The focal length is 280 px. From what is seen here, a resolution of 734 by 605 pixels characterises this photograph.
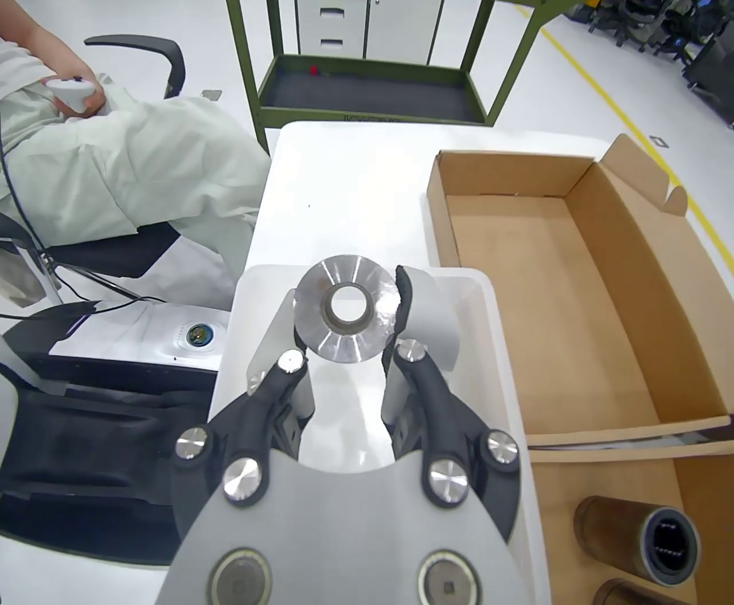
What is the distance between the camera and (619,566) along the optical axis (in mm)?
165

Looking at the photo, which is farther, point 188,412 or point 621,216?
point 188,412

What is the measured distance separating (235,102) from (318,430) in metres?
1.922

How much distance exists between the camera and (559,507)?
0.221 m

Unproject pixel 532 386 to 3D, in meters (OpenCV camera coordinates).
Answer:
(0.173, 0.094, 0.267)

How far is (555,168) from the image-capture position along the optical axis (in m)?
0.348

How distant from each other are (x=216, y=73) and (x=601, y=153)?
86.48 inches

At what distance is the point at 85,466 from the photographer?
45.9 centimetres

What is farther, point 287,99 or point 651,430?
point 287,99

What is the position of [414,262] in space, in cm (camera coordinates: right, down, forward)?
(6.9, -3.7, 34.2)

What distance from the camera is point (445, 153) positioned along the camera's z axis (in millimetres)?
334

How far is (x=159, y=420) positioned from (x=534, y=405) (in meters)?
0.654

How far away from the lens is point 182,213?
0.444m

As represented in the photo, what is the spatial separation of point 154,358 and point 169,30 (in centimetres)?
294.6

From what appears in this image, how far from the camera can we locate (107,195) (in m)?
0.377

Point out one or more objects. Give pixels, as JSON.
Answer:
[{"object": "disc", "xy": [344, 313]}]

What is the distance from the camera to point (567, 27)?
2584 millimetres

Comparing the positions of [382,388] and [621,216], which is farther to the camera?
[621,216]
